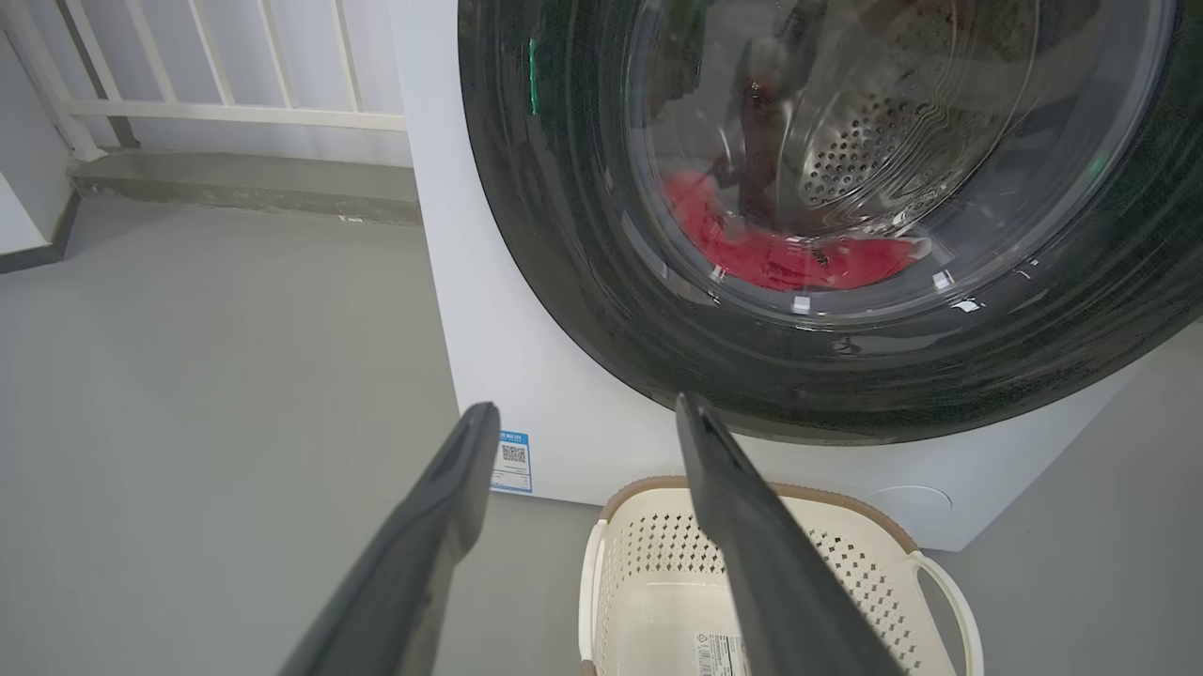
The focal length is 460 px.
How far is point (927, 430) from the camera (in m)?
0.337
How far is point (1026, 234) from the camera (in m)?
0.298
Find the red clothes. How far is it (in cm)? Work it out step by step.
Pixel: (771, 258)
Endpoints: (676, 212), (884, 279)
Apparent span = √((884 − 676)² + (279 − 212)²) = 219 px
Real span ≈ 16.8 cm
Distance from the camera = focal length × real span ÷ apparent span = 460 × 16.8 ÷ 219 = 35.3 cm
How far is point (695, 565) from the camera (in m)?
0.470
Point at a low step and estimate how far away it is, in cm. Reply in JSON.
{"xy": [236, 177], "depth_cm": 112.4}
